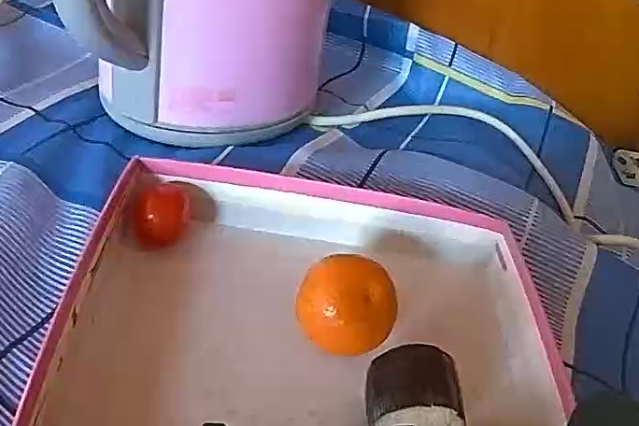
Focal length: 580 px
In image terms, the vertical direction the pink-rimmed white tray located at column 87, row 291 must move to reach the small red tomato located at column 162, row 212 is up.
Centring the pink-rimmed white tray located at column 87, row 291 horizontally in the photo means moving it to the right.
